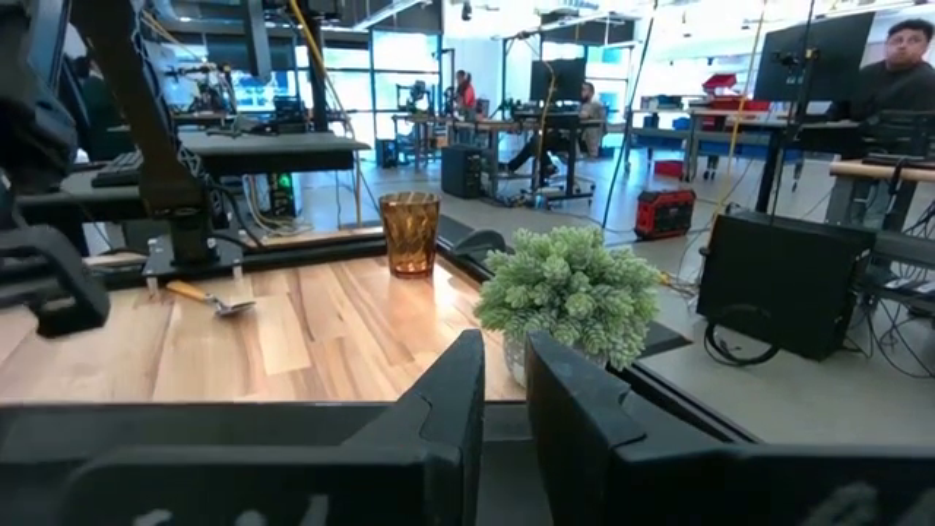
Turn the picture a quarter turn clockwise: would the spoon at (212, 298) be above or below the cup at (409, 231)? Above
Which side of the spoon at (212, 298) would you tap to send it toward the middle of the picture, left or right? Left
